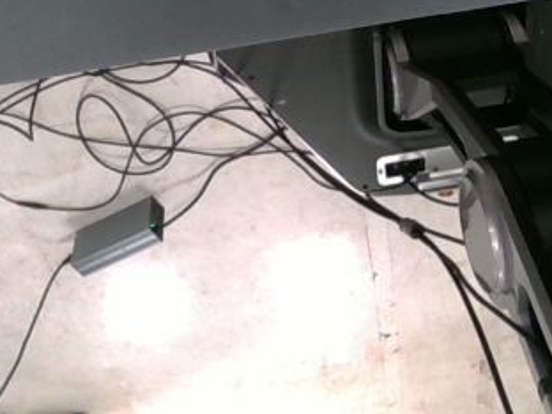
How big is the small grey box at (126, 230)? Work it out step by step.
Actual size: about 19.4 cm
Endpoints: (73, 256), (163, 214)
Size in the image = sqrt((163 - 73)^2 + (256 - 214)^2) = 99 px
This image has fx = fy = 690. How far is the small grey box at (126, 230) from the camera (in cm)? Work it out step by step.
Distance from the camera = focal length * actual size / size in the image = 690 * 19.4 / 99 = 135.2 cm
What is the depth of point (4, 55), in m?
0.233
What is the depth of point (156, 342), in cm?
155.4
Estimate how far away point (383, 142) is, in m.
0.903
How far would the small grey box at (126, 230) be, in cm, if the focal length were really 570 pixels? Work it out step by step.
Distance from the camera = focal length * actual size / size in the image = 570 * 19.4 / 99 = 111.7 cm
